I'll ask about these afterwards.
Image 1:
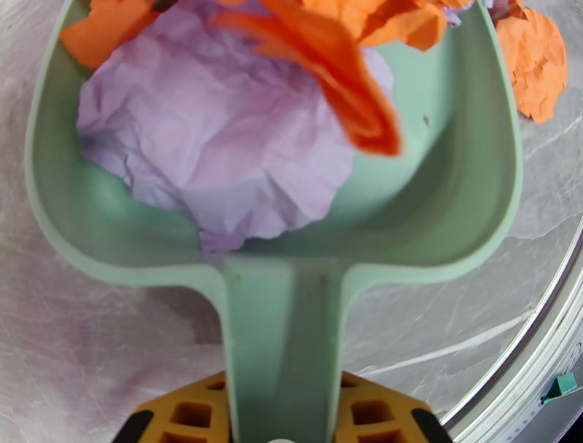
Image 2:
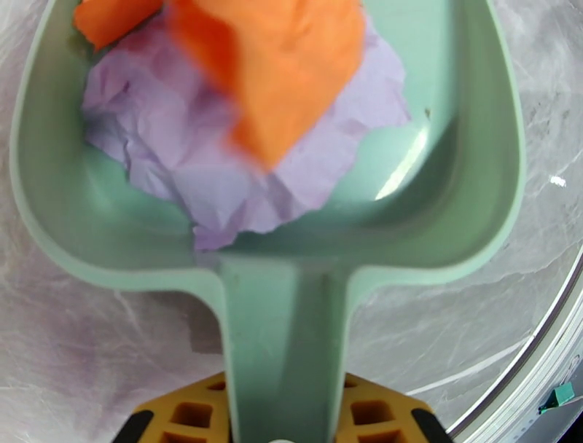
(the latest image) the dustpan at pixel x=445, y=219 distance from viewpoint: 8cm.
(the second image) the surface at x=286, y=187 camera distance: 7cm.
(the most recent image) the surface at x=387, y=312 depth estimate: 10cm.
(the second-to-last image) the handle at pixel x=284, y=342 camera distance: 6cm.
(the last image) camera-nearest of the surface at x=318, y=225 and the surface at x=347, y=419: The surface at x=347, y=419.
